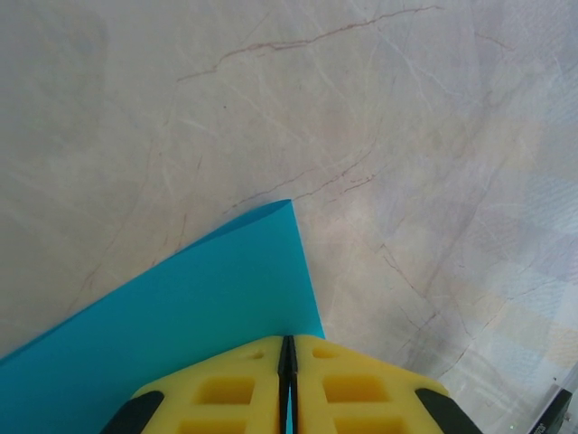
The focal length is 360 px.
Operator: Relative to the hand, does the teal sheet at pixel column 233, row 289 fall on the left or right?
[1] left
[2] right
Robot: [1] left
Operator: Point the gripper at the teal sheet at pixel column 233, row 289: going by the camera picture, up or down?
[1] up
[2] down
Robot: [1] up
